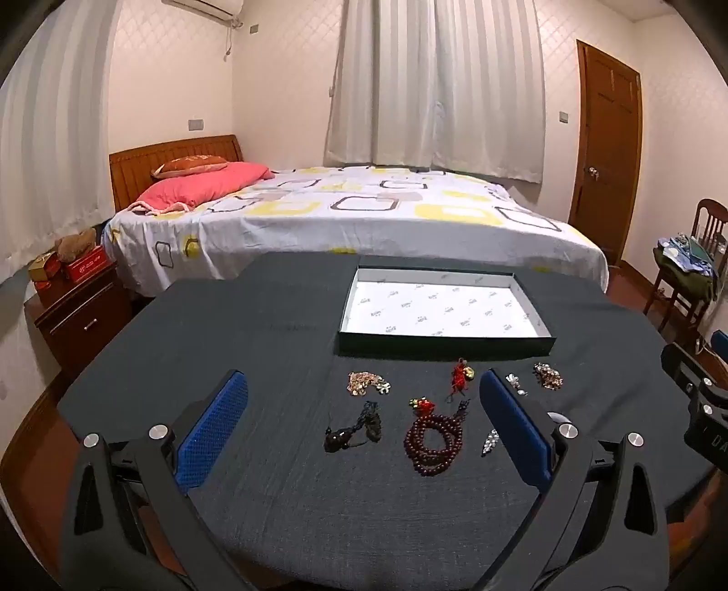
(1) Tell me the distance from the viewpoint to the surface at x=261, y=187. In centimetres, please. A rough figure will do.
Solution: Around 133 cm.
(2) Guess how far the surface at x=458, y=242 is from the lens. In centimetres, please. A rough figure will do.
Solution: 70 cm from the camera.
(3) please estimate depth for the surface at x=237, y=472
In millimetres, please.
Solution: Estimated at 221 mm.
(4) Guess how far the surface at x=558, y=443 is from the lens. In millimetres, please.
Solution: 59 mm from the camera.
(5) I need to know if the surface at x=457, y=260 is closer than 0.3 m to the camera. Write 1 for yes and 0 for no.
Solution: 0
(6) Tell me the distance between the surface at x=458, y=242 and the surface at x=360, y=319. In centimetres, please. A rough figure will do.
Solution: They're about 40 cm apart.
